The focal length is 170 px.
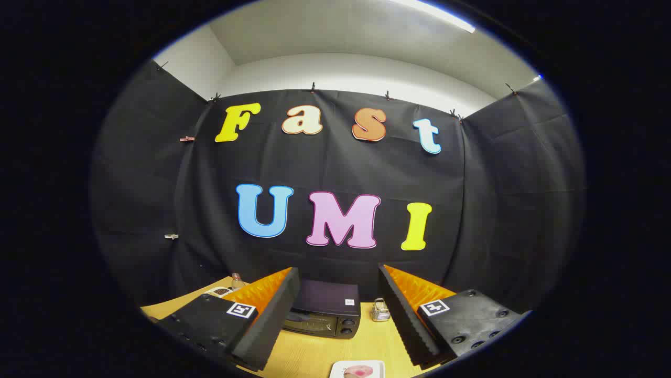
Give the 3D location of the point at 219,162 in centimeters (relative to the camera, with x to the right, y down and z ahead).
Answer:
(-74.8, -23.8, 85.6)

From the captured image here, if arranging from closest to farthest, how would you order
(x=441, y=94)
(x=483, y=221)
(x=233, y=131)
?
1. (x=483, y=221)
2. (x=233, y=131)
3. (x=441, y=94)

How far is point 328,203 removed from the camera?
0.847 metres

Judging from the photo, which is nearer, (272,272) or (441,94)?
(272,272)

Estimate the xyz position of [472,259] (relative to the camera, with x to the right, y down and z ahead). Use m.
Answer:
(0.766, 0.420, 0.713)

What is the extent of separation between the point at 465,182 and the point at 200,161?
174.9 centimetres

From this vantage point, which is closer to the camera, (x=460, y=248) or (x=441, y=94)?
(x=460, y=248)

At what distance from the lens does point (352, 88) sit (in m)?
1.022

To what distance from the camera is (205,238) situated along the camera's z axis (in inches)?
31.05

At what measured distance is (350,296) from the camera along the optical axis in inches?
19.13

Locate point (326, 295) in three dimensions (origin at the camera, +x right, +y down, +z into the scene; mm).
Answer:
(-45, 384, 489)

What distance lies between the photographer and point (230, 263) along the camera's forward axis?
781 mm

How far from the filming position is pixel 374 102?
3.184ft

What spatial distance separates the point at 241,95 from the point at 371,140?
3.499 feet

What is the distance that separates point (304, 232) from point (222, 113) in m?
1.158

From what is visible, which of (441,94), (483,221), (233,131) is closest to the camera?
(483,221)

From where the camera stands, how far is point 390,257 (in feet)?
2.689

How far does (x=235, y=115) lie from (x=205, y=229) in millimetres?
889

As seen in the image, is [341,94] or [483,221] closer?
[483,221]

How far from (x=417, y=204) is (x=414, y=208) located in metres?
0.031

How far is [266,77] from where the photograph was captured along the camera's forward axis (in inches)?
40.01

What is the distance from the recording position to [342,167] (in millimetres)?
883

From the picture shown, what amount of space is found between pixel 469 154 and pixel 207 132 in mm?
1840
